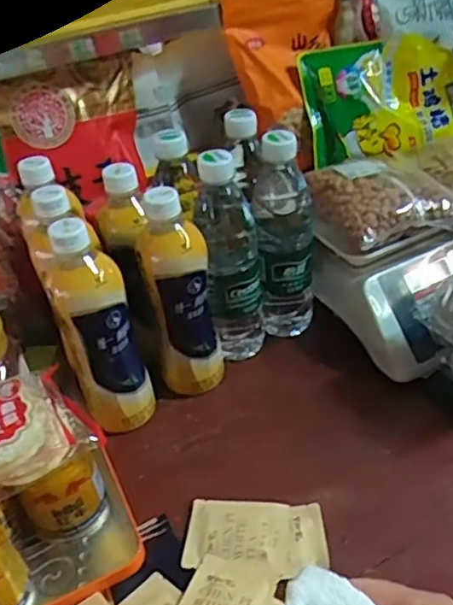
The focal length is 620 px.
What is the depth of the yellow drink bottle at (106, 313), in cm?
53.7
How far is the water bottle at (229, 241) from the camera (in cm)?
59.1
